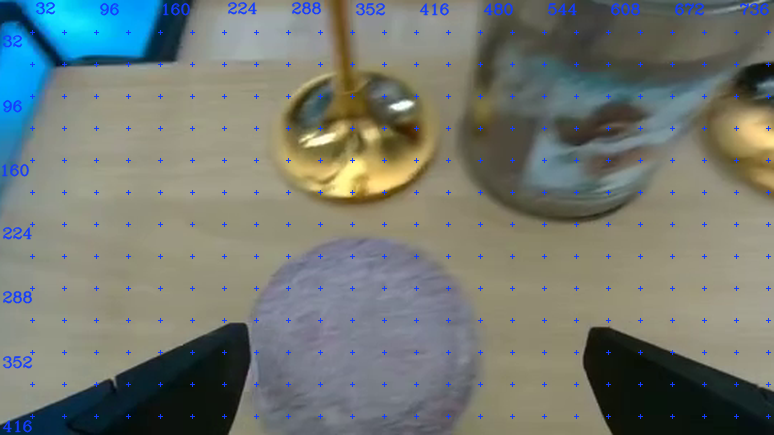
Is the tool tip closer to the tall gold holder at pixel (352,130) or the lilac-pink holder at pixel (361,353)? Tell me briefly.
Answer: My pick is the lilac-pink holder.
